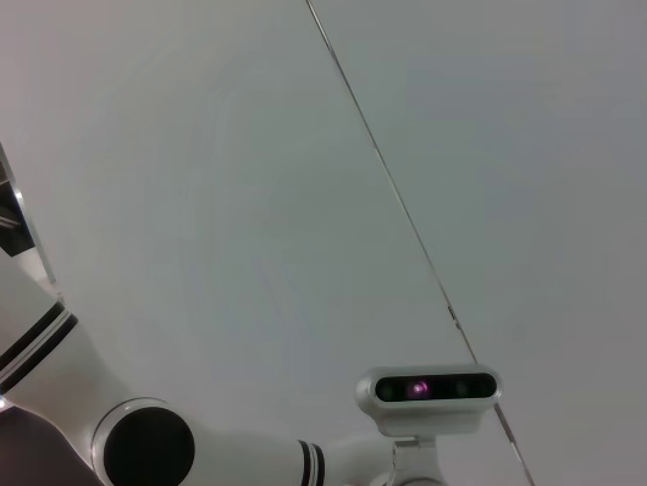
d(pixel (260, 59), pixel (202, 138)) (m)	0.094
distance camera to pixel (541, 399) (m)	0.659
pixel (202, 138) distance from viewpoint (m)	0.703
